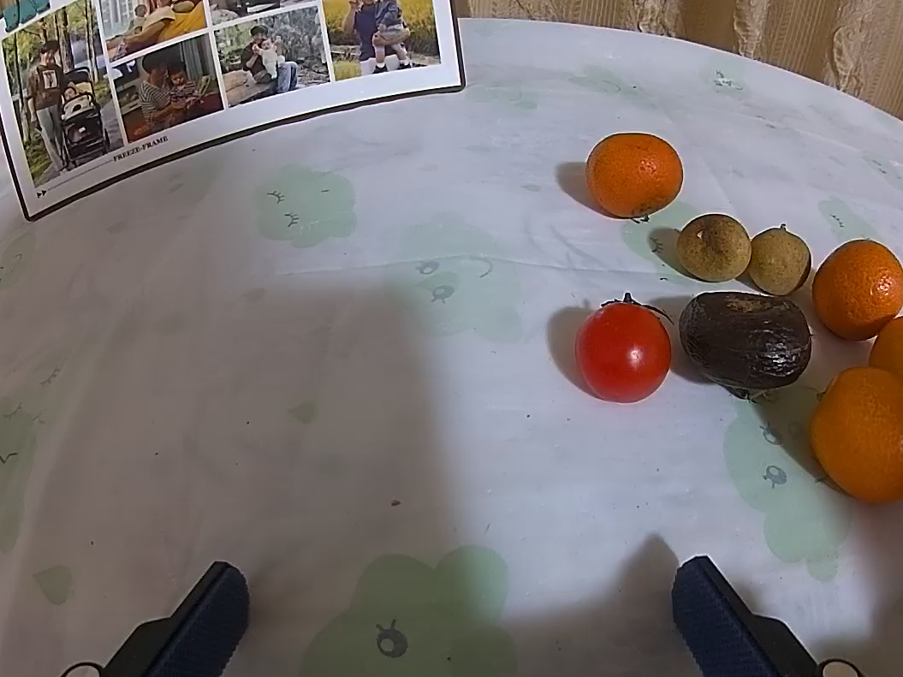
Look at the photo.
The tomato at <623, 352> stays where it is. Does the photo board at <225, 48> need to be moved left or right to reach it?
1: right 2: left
1
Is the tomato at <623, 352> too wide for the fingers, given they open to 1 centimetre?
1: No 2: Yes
2
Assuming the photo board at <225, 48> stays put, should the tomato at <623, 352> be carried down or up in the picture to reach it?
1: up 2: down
1
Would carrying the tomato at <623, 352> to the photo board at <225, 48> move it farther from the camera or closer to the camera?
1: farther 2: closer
1
